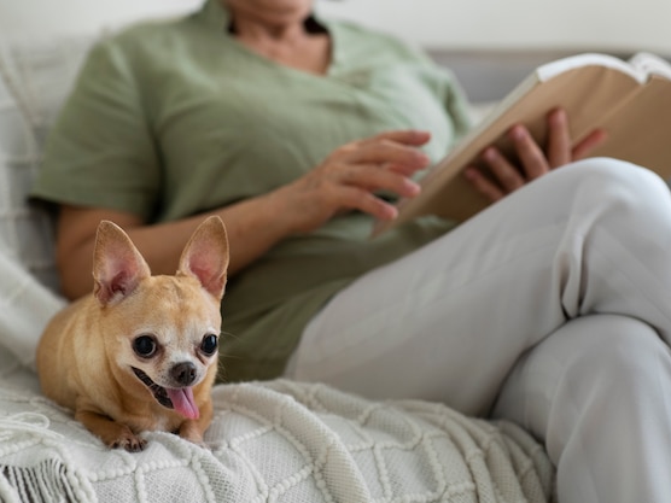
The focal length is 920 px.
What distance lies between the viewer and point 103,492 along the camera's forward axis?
651 mm

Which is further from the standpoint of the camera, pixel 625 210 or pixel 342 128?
pixel 342 128

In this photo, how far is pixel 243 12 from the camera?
4.57 feet

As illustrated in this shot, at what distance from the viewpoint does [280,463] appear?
0.77 m

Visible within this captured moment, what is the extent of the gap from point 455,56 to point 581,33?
471 millimetres

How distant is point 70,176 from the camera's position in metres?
1.20

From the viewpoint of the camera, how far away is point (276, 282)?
1179mm

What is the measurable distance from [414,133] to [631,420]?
422 mm

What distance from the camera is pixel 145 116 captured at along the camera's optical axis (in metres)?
1.27

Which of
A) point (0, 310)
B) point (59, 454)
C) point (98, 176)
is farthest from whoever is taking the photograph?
point (98, 176)

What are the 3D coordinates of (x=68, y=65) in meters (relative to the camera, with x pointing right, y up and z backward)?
(-0.41, 0.28, -1.41)

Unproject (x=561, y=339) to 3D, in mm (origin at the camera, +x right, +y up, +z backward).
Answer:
(220, -86, -900)

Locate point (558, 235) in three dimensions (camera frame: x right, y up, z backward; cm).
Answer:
(22, 2, -90)

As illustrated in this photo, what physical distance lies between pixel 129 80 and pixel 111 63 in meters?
0.03

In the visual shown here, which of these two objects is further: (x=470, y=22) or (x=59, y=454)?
(x=470, y=22)

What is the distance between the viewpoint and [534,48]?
72.2 inches

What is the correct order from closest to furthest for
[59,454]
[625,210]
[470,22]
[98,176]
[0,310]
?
1. [59,454]
2. [625,210]
3. [0,310]
4. [98,176]
5. [470,22]

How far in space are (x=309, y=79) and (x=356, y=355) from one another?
0.48 meters

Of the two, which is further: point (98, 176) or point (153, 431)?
point (98, 176)

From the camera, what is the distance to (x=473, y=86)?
5.75 feet

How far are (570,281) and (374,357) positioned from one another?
24 centimetres

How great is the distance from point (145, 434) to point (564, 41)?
1.64 m

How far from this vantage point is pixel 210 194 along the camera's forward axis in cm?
122
